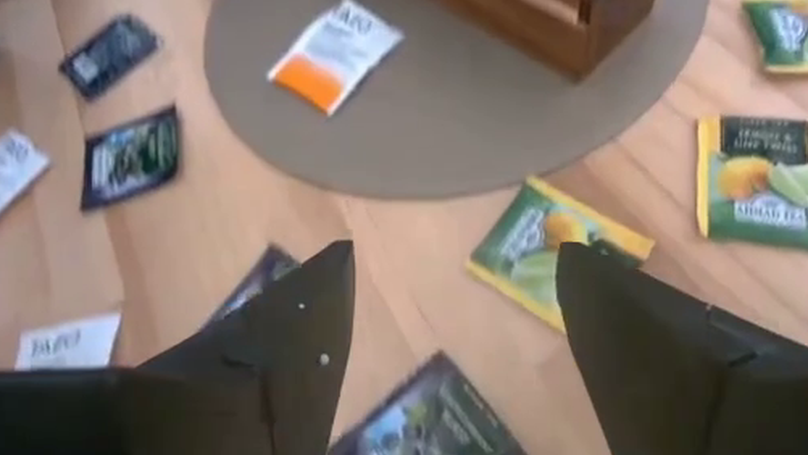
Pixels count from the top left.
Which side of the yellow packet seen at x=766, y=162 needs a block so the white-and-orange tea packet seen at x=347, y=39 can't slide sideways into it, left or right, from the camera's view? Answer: left
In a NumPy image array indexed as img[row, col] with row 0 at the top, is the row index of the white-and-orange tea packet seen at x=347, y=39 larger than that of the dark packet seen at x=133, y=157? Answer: no
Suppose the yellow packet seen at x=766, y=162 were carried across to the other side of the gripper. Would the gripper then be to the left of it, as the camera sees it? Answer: no
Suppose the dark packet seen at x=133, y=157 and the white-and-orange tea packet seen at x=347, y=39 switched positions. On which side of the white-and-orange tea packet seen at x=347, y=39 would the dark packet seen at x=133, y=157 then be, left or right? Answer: right
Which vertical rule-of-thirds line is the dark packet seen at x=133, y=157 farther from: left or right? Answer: right
